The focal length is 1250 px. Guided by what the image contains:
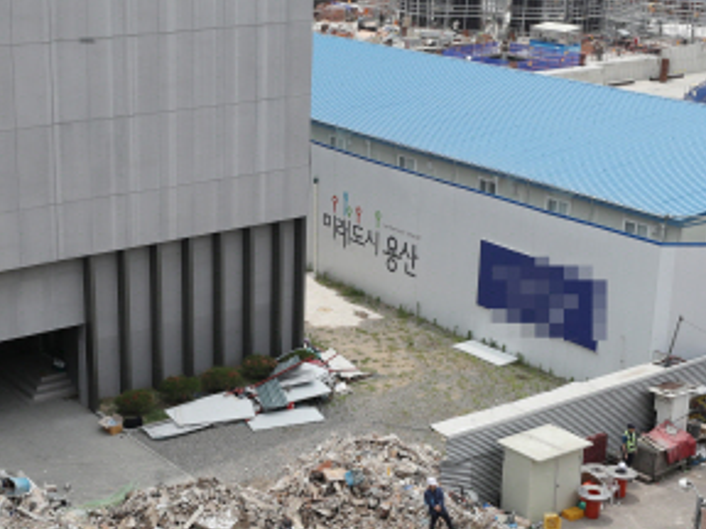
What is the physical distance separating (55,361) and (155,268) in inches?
131

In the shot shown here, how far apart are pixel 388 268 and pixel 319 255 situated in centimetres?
303

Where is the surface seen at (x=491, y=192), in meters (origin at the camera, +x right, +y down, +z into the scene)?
(3.33, -1.75, 31.12)

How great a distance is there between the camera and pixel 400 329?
105 feet

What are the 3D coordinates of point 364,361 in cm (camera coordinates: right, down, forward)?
(25, 229, 2974)

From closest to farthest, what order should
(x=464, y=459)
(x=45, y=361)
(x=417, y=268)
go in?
1. (x=464, y=459)
2. (x=45, y=361)
3. (x=417, y=268)

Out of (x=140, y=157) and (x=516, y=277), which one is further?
(x=516, y=277)

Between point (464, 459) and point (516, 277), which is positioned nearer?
point (464, 459)

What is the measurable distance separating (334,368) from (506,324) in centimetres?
447

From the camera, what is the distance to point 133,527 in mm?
20193

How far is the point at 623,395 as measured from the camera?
25924mm

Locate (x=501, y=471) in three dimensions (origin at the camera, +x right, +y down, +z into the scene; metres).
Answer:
(2.76, 3.90, 23.90)

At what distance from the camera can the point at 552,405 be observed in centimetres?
2458

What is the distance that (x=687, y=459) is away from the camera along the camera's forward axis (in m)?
25.7

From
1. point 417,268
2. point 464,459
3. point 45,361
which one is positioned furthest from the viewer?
point 417,268

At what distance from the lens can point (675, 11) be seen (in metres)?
76.1

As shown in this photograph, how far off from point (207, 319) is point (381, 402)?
4.26 m

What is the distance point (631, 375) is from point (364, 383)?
5.81 meters

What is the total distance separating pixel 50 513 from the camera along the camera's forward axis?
20.2 meters

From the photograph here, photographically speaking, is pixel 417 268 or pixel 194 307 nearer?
pixel 194 307

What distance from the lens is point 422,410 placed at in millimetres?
27068

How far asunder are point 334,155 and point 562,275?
8478 mm

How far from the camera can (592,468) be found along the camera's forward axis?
24427mm
